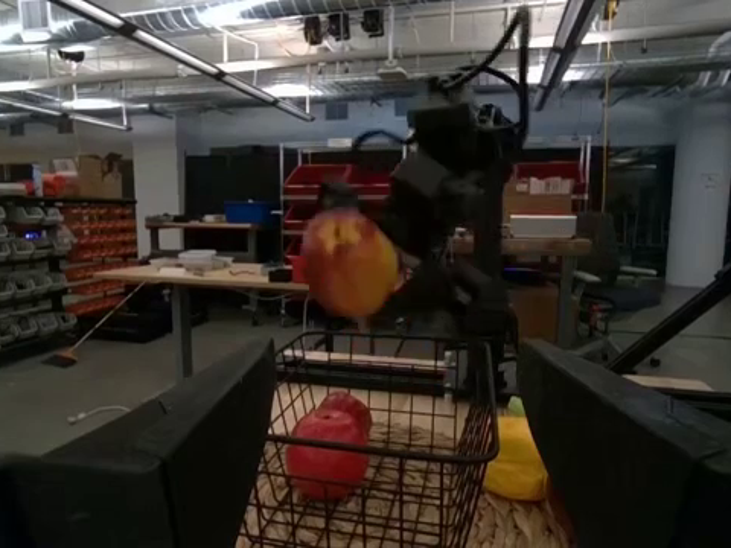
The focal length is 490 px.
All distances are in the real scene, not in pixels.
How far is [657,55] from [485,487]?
4.880 meters

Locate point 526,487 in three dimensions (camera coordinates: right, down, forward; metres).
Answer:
(0.152, 0.203, 0.464)

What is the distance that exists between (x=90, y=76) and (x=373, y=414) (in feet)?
18.572

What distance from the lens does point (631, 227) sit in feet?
16.567

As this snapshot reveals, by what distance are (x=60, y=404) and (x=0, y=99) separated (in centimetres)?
426.3

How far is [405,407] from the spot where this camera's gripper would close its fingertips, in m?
0.633

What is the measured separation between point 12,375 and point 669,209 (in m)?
5.898

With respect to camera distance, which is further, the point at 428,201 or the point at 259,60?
the point at 259,60

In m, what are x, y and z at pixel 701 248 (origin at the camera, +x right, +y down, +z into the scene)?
(3.365, -0.251, 4.936)

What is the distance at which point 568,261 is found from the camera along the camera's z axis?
262.8 cm

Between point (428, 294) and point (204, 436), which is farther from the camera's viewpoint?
point (428, 294)

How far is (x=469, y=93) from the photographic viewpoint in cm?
46.9

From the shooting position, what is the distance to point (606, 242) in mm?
3488

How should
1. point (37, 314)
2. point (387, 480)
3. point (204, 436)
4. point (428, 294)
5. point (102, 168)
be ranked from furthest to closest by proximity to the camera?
1. point (102, 168)
2. point (37, 314)
3. point (387, 480)
4. point (428, 294)
5. point (204, 436)

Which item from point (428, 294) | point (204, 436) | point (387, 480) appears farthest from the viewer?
point (387, 480)

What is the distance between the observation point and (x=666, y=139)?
4959mm

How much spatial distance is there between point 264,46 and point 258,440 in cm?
525.3

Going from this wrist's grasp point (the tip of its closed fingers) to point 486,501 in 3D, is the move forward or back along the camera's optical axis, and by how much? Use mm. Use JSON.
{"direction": "forward", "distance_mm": 362}

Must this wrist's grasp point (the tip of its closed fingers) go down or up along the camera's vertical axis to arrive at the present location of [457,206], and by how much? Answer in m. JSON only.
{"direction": "up", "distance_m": 0.078}

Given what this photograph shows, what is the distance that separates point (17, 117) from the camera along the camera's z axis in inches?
216.53

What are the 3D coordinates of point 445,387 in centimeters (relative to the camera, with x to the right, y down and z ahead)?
(12.5, 17.8, 77.2)

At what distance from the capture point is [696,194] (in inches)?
194.16

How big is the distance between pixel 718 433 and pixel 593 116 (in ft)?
18.324

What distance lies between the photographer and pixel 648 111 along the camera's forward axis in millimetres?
4962

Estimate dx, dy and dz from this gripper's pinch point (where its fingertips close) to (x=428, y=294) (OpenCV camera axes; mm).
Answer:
(46, -2, 327)

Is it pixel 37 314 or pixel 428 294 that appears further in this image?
pixel 37 314

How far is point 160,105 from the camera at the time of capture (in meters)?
5.486
